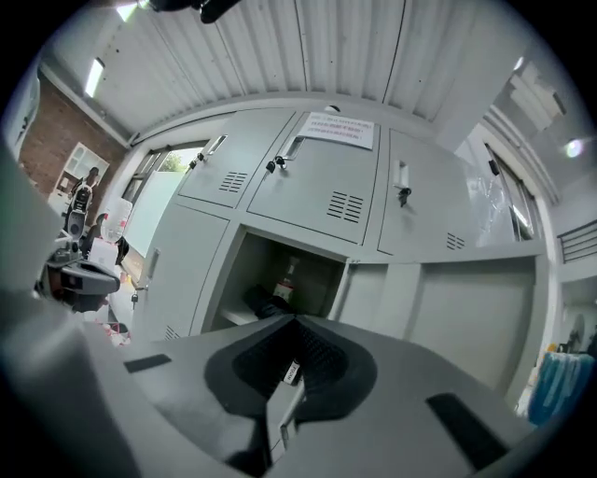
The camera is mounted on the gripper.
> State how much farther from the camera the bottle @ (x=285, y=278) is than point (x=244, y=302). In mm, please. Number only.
67
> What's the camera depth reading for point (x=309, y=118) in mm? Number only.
373
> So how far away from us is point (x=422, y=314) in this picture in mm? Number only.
104
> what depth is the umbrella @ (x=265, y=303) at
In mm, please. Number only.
347
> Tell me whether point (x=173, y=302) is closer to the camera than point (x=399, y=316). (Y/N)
N.
